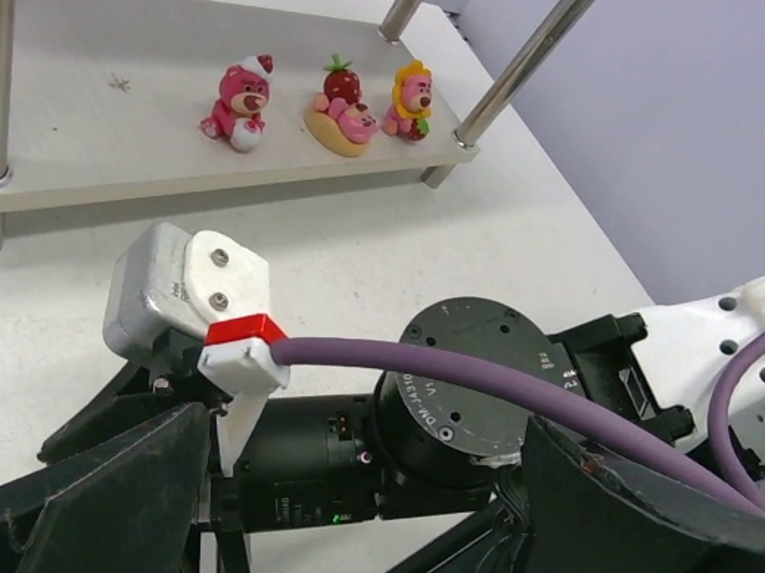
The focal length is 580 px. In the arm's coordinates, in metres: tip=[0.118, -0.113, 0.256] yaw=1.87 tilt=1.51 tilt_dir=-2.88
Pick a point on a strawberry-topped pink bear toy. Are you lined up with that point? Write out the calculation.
Strawberry-topped pink bear toy: pixel (233, 120)
Spot straight below the gripper: (236, 529)
Error right in the image ~ -0.036 m
Error up in the image ~ 0.311 m
Image right, in the arm's axes = (cos(yaw), sin(yaw)) = (cos(1.87), sin(1.87)) = (-0.295, 0.956)
Image up, in the arm's axes = (-sin(yaw), cos(yaw)) = (-0.956, -0.295)
Move = error right * image right + error up * image up = -0.036 * (-0.295, 0.956) + 0.311 * (-0.956, -0.295) = (-0.287, -0.126) m
Goal = tip + move = (0.118, -0.113) + (-0.287, -0.126) = (-0.169, -0.239) m
Distance to move = sqrt((-0.287)**2 + (-0.126)**2) = 0.313 m
Lined up (within 0.02 m)? 0.313 >= 0.02, so no
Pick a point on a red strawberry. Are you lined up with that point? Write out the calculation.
Red strawberry: pixel (342, 83)
Spot straight below the gripper: (236, 529)
Error right in the image ~ 0.036 m
Error up in the image ~ 0.385 m
Image right, in the arm's axes = (cos(yaw), sin(yaw)) = (cos(1.87), sin(1.87)) = (-0.295, 0.956)
Image up, in the arm's axes = (-sin(yaw), cos(yaw)) = (-0.956, -0.295)
Move = error right * image right + error up * image up = 0.036 * (-0.295, 0.956) + 0.385 * (-0.956, -0.295) = (-0.379, -0.079) m
Goal = tip + move = (0.118, -0.113) + (-0.379, -0.079) = (-0.261, -0.192) m
Distance to move = sqrt((-0.379)**2 + (-0.079)**2) = 0.387 m
Lined up (within 0.02 m)? 0.387 >= 0.02, so no
